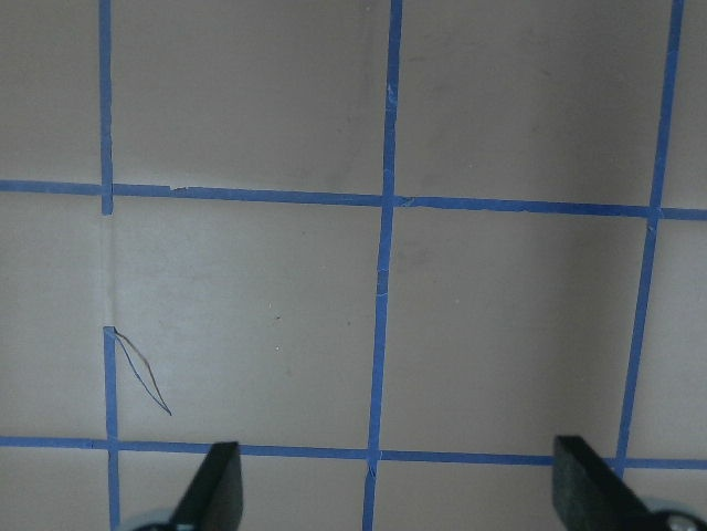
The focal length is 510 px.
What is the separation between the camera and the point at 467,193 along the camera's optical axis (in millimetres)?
451

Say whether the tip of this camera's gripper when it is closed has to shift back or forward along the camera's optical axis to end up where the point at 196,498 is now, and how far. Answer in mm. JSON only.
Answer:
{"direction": "back", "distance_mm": 45}

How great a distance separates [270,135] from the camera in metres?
0.442

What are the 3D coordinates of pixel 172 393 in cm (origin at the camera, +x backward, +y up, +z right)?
(-47.7, -11.8, -17.0)

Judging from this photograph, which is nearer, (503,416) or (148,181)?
(148,181)

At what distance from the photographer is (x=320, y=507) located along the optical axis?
1.627 feet

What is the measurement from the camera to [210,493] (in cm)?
11.7

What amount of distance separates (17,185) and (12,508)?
311 millimetres

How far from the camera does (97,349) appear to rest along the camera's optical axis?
47.0 centimetres

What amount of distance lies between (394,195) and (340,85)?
10.3 cm

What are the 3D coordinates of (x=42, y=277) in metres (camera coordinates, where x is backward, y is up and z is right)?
(-0.459, -0.010, -0.281)

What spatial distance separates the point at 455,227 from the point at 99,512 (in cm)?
43.4

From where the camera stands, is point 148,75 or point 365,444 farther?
point 365,444

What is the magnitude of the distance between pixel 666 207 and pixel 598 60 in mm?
143

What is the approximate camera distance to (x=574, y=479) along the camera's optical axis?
0.130 m

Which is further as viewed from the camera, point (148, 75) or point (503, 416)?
point (503, 416)

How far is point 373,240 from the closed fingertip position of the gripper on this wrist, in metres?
0.307

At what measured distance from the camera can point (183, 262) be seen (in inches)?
18.04

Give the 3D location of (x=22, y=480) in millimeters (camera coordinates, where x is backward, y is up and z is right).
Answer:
(-488, -206, -319)

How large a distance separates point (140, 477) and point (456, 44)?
0.487 metres

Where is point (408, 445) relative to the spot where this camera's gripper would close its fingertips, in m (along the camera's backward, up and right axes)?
(-0.327, -0.112, 0.038)

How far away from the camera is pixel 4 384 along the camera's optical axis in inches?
18.66

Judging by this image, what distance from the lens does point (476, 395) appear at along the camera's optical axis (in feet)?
1.574

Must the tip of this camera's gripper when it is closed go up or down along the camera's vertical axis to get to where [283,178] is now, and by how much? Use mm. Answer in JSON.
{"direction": "up", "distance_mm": 133}

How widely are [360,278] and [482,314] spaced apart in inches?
4.56
